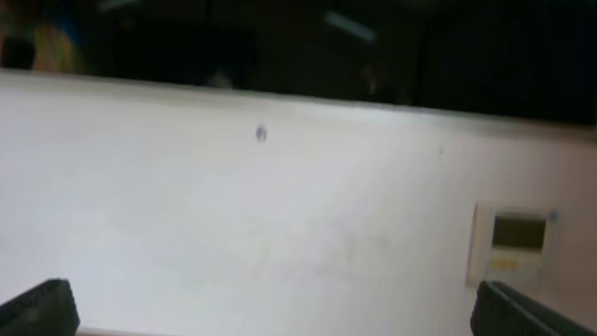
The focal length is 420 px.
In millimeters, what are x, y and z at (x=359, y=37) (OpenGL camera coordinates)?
(97, 208, -660)

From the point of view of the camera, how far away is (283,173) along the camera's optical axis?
2.084 feet

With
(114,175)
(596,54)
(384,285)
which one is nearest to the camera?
(114,175)

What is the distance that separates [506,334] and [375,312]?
1.992ft

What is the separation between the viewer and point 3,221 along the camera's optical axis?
0.60m

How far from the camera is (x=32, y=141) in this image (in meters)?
0.60

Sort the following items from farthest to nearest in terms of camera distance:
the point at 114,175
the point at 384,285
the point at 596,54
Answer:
the point at 596,54 > the point at 384,285 > the point at 114,175

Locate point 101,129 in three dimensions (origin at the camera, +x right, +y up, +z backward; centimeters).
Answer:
(-30.0, 5.8, -60.9)

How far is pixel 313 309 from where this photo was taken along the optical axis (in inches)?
25.56

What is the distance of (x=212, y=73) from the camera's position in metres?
0.64

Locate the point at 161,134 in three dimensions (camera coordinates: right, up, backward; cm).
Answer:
(-20.8, 5.1, -61.7)

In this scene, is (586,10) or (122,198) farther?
(586,10)

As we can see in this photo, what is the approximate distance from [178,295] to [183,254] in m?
0.06

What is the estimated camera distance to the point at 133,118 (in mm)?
612

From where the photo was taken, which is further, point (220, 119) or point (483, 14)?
point (483, 14)

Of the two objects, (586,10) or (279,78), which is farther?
(586,10)

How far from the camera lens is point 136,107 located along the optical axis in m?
0.61

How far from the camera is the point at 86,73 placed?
2.029ft

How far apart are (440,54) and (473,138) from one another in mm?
145

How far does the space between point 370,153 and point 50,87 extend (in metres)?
0.50

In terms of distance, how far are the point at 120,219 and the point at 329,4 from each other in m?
0.47

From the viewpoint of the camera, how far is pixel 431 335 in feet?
2.19

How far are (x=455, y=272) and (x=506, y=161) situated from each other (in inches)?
7.46
